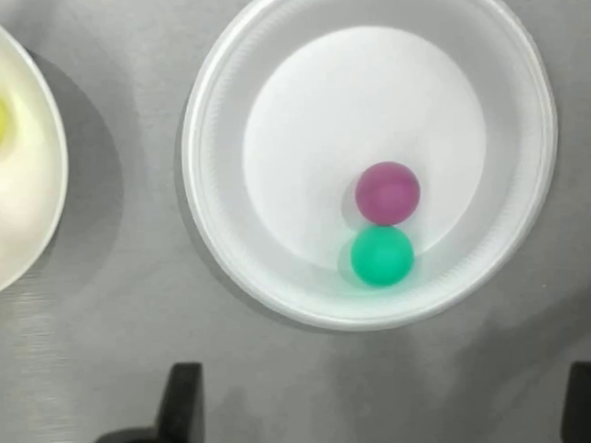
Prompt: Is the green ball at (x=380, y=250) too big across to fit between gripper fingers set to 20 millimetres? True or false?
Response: true

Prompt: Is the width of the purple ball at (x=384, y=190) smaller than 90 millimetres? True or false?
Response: true

